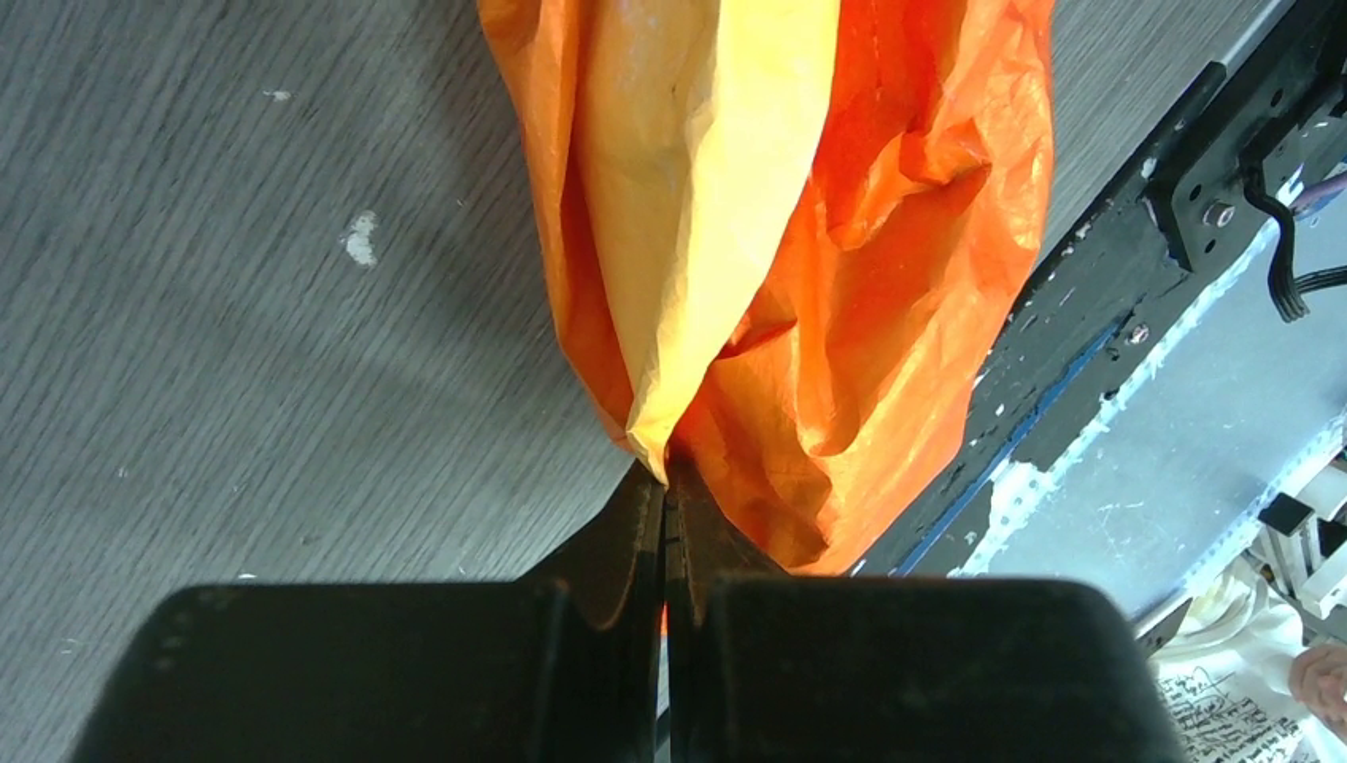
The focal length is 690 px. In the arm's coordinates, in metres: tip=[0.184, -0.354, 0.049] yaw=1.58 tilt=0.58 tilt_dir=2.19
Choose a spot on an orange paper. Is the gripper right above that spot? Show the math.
Orange paper: pixel (788, 151)
Going straight down, the gripper lands at: (596, 392)
Error right in the picture ≈ 0.003 m
Error up in the picture ≈ 0.073 m
Picture right, in the arm's axes = (cos(yaw), sin(yaw)) = (cos(1.58), sin(1.58)) = (-0.009, 1.000)
Picture up, in the arm's axes = (-sin(yaw), cos(yaw)) = (-1.000, -0.009)
Move = error right * picture right + error up * picture up = 0.003 * (-0.009, 1.000) + 0.073 * (-1.000, -0.009) = (-0.073, 0.002) m
New position = tip + move = (0.184, -0.354) + (-0.073, 0.002) = (0.111, -0.352) m
Length of the move = sqrt((-0.073)^2 + 0.002^2) = 0.073 m
Lined up (within 0.02 m)? 0.073 >= 0.02, so no
